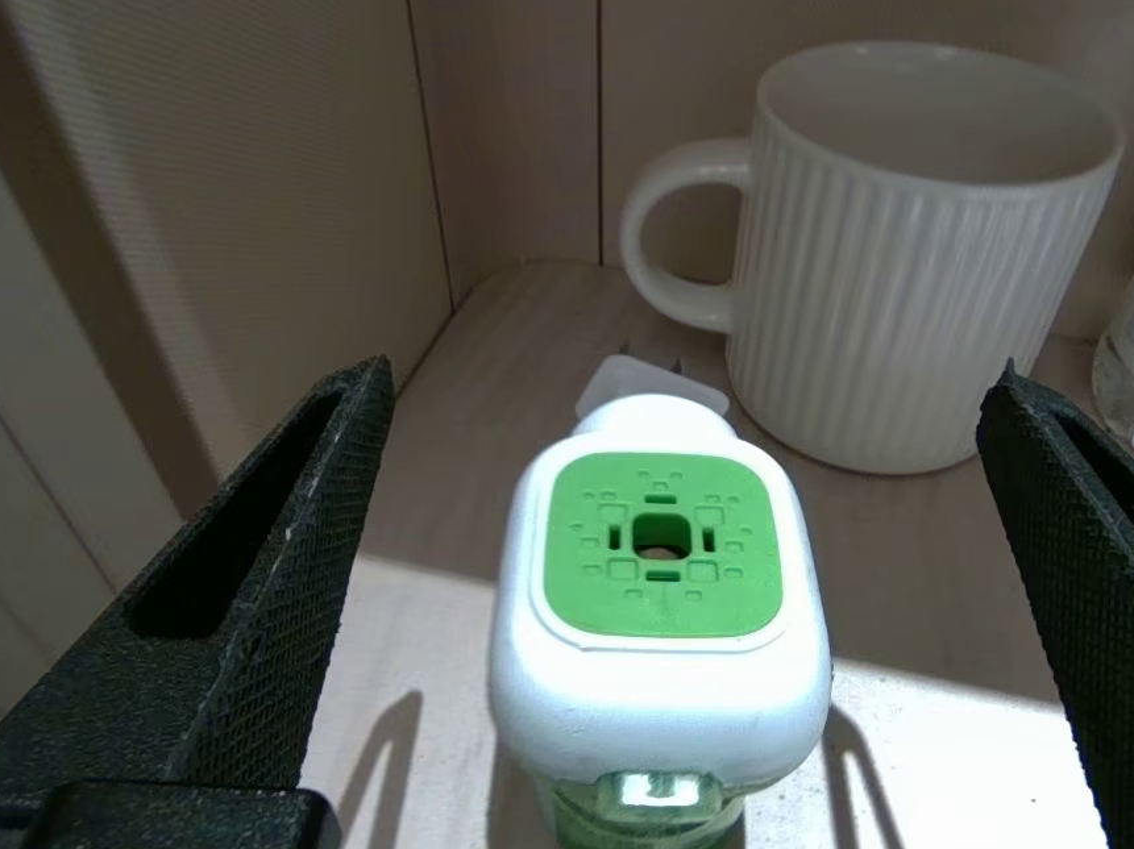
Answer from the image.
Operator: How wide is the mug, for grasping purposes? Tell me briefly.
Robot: 11.2 cm wide.
